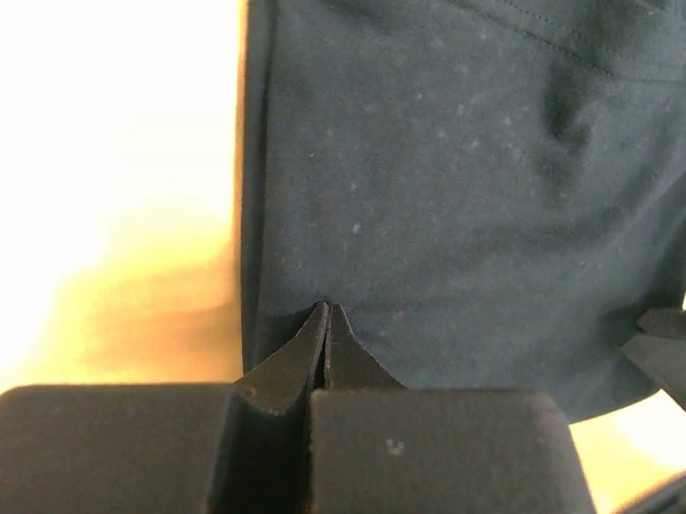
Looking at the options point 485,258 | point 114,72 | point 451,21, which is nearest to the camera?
point 114,72

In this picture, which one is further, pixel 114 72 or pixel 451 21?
pixel 451 21

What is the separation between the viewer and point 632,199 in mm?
205

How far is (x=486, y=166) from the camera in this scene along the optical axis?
163 mm

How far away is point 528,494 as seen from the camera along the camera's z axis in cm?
2.9

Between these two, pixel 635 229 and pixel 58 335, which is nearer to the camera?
pixel 58 335

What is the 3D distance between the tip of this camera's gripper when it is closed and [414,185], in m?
0.06

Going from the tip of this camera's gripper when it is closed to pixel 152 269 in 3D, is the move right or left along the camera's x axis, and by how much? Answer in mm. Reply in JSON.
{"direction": "left", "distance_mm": 53}

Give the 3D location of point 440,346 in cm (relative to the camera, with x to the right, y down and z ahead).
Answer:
(4.1, 3.6, 18.1)

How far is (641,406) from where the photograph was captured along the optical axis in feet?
0.94

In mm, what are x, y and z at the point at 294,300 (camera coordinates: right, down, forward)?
(-18, 13, 144)

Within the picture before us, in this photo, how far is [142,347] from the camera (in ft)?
0.44

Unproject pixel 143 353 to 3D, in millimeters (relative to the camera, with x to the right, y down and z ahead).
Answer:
(-65, 29, 134)

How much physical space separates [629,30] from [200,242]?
18.2cm

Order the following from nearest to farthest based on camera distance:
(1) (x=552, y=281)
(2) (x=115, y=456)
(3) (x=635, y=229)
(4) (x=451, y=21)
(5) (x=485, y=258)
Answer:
1. (2) (x=115, y=456)
2. (4) (x=451, y=21)
3. (5) (x=485, y=258)
4. (1) (x=552, y=281)
5. (3) (x=635, y=229)

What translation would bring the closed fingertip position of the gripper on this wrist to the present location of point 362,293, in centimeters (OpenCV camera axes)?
(1.3, -0.7, 0.5)

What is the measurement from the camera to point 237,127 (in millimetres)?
127

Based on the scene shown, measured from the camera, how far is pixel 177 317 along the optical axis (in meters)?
0.14

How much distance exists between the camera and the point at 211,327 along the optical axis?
0.462ft

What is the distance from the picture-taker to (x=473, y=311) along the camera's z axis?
183mm

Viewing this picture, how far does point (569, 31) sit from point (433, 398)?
0.584 feet

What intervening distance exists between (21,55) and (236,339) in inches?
3.87

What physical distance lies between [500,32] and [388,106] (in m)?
0.05

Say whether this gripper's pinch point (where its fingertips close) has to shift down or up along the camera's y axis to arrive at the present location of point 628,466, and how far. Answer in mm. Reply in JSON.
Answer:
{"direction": "down", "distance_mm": 133}

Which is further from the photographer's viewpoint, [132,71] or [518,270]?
[518,270]

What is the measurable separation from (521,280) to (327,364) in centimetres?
12.7
